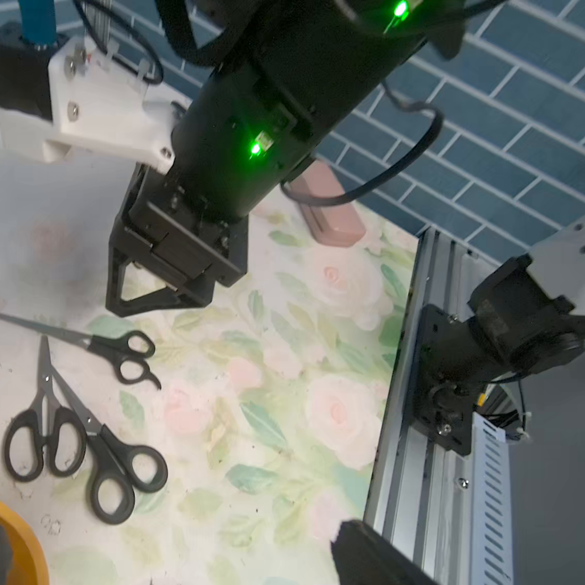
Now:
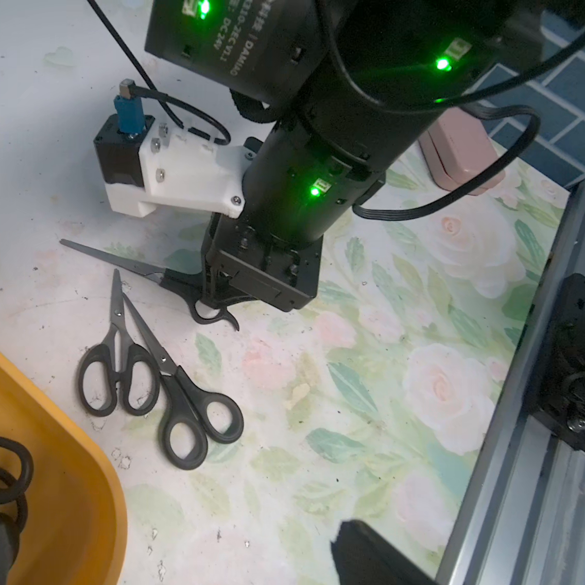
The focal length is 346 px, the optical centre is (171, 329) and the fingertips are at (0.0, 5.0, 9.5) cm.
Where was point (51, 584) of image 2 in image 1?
out of view
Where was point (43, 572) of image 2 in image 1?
out of view
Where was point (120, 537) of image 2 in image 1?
out of view
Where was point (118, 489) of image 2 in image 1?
[41, 556]
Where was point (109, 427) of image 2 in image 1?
[38, 494]
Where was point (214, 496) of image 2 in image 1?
[145, 546]
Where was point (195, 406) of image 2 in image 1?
[121, 461]
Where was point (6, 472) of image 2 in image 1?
out of view
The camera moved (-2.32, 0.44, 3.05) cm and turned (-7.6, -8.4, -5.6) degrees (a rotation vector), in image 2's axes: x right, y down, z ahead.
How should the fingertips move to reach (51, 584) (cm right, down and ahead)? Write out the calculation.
Match in image 1: out of view, so can't triangulate
Estimated depth ≈ 19.6 cm
Right of the camera ≈ -6.7 cm
Down from the camera ≈ 13.4 cm
Offset = (right, down, depth) - fingertips = (-6.7, 13.4, 19.6) - (0.0, 5.0, 9.5) = (-6.7, 8.4, 10.1) cm
Between the fingers? no
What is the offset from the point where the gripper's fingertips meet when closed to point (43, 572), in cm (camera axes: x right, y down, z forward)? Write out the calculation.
Match in image 1: out of view, so can't triangulate
Estimated depth ≈ 19.8 cm
Right of the camera ≈ -7.3 cm
Down from the camera ≈ 12.9 cm
Offset = (right, down, depth) - fingertips = (-7.3, 12.9, 19.8) - (0.0, 5.0, 9.5) = (-7.3, 7.9, 10.3) cm
Between the fingers? no
